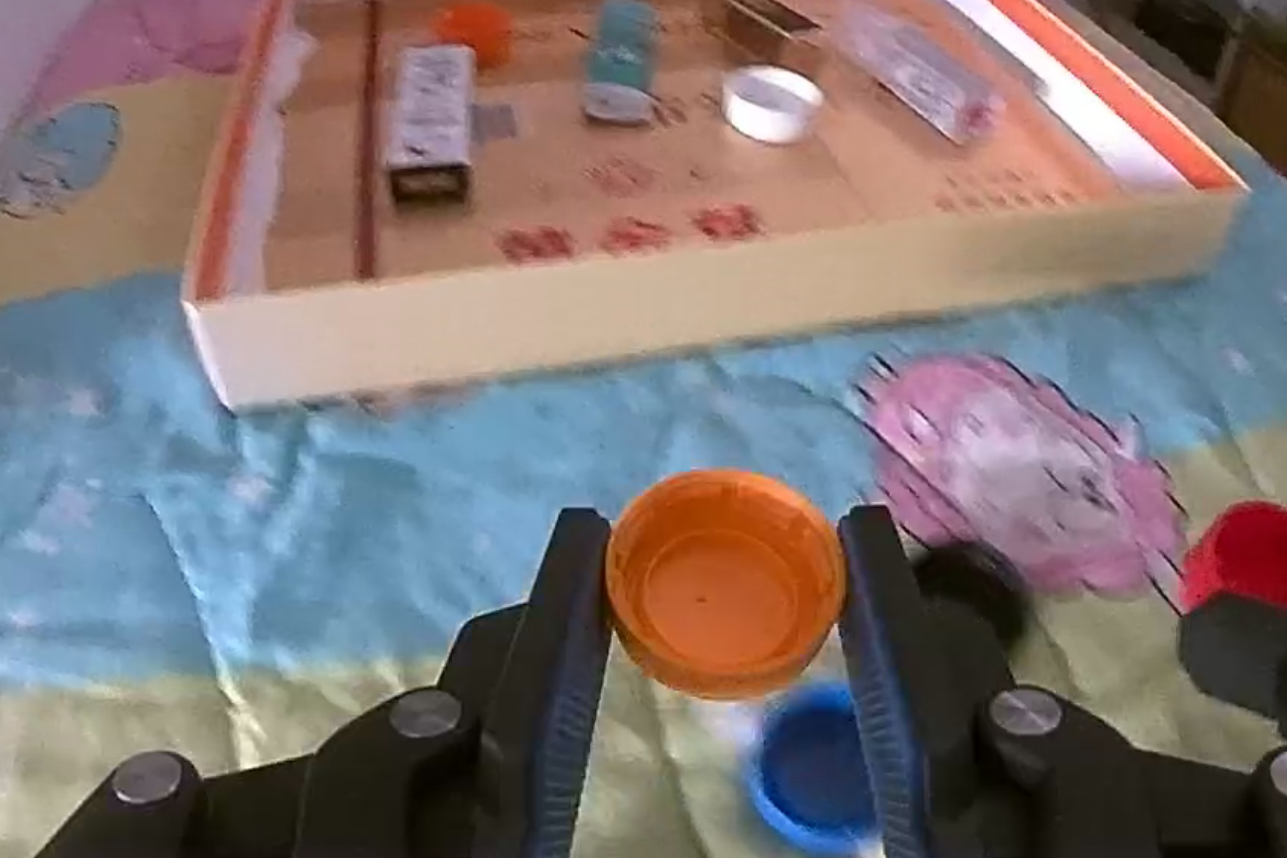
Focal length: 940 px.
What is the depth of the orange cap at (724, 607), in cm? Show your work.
Real span ≈ 2.9 cm
Edges: (724, 470), (724, 699)
Apparent span = 699 - 470 = 229 px
Distance = focal length · real span / apparent span = 940 · 2.9 / 229 = 11.9 cm
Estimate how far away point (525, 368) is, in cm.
21.7
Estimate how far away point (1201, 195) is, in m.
0.256
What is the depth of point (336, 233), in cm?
25.0
